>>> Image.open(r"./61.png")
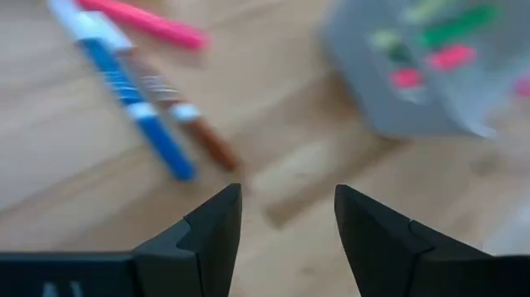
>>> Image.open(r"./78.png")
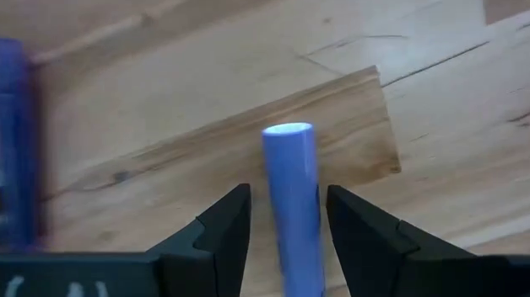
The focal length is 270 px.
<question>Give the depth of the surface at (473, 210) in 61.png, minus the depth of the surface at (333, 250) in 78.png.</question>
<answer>5.7 inches.</answer>
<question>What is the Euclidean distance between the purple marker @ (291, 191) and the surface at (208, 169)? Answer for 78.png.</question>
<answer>Approx. 1.4 inches.</answer>
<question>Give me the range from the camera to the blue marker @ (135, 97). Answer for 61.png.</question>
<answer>Approx. 6.7 inches.</answer>
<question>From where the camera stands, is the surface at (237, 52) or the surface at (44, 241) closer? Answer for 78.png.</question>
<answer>The surface at (237, 52).</answer>
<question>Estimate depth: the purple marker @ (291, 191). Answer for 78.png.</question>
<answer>Approx. 3.7 inches.</answer>
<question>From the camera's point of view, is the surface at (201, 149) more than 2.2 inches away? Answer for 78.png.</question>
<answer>Yes.</answer>
